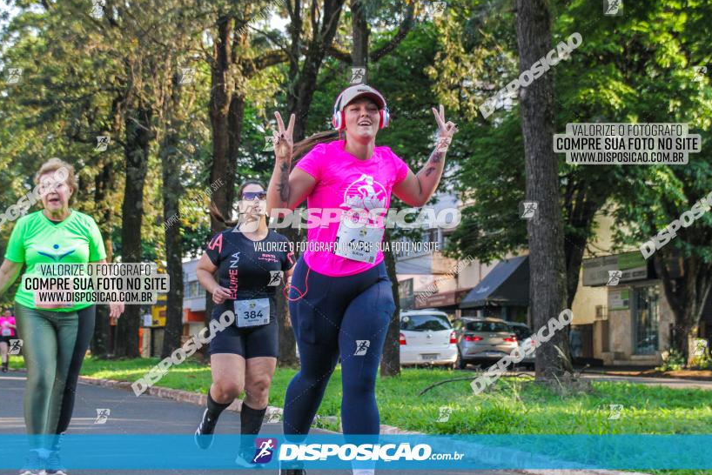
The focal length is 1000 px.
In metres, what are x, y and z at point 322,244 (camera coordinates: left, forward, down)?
(0.16, 4.88, 0.03)

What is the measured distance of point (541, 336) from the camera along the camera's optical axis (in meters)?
12.2

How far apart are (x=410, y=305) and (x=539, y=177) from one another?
31457 mm

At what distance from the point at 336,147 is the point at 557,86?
63.1 feet

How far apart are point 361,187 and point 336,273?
1.44 feet

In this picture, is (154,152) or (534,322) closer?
(534,322)

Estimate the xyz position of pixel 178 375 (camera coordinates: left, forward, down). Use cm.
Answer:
(348, 1972, 271)

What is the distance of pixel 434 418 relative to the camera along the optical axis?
9.19 m

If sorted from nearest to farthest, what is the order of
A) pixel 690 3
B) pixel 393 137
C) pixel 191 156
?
pixel 690 3
pixel 191 156
pixel 393 137

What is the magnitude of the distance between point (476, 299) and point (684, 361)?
12787 millimetres

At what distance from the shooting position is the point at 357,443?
4.64 m

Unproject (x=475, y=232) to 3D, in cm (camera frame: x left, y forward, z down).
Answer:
(-363, 3037, -15)

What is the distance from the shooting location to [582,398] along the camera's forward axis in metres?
11.4

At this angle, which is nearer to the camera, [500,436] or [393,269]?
[500,436]

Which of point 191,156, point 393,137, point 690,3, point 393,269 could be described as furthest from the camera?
point 393,137

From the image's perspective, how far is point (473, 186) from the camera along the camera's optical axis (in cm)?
2734

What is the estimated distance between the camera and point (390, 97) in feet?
94.4

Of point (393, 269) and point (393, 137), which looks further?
point (393, 137)

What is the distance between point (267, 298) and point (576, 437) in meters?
2.53

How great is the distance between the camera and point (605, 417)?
27.8 ft

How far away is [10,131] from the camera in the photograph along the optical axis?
28.2 meters

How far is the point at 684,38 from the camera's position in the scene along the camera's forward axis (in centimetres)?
1565

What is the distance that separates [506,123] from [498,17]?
34.1 feet
